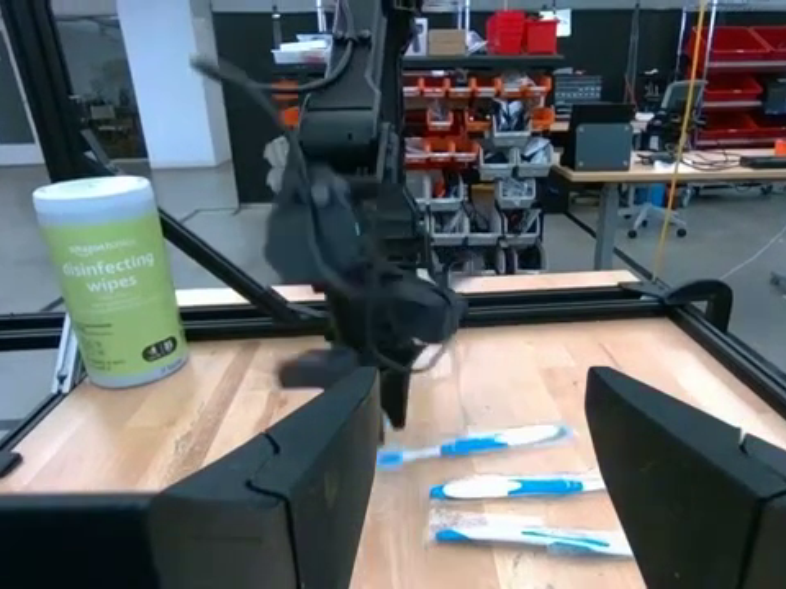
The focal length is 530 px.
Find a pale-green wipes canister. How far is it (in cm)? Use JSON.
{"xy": [95, 211], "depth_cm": 49.7}
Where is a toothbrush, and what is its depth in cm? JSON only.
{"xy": [533, 434], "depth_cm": 48.0}
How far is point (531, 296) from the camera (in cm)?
73.6
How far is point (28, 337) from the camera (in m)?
0.649
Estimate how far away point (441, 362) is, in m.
0.602
